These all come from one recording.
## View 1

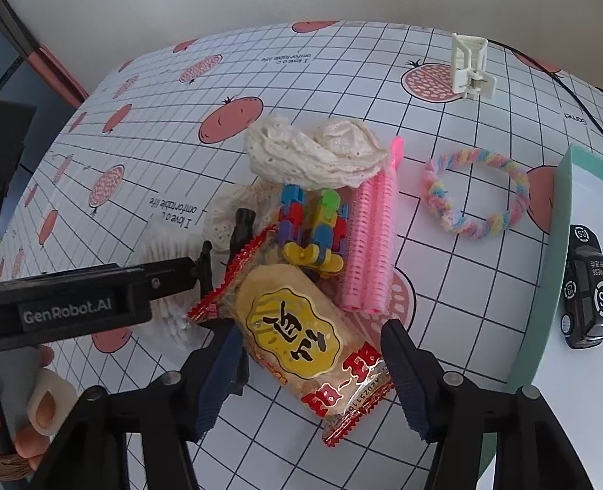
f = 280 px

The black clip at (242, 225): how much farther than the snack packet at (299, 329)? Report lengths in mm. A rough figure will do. ~31 mm
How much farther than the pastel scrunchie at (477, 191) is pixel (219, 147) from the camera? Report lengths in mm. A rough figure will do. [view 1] ~84 mm
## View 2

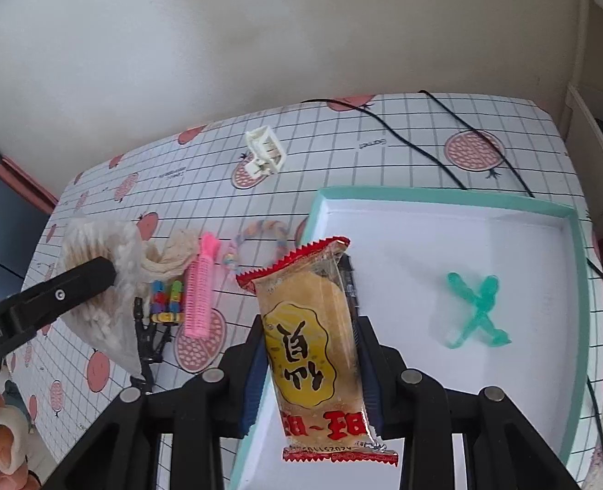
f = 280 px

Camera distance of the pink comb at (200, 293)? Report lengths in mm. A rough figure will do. ~255 mm
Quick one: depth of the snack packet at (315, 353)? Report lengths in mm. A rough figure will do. ~93 mm
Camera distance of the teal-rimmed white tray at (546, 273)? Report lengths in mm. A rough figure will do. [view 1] ~113 mm
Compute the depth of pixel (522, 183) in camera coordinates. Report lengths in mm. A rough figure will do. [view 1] ~127 mm
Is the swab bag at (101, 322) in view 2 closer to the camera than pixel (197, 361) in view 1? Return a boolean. false
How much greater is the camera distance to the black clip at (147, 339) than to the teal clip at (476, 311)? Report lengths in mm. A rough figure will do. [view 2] ~81 mm
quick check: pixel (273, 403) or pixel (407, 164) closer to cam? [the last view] pixel (273, 403)
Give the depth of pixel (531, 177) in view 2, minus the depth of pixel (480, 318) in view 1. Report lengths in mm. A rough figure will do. 78 mm
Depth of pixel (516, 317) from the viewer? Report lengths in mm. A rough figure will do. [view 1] ~119 mm
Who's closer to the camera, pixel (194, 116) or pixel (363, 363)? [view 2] pixel (363, 363)
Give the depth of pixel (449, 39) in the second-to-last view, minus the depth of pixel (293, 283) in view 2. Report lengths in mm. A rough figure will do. 122 mm
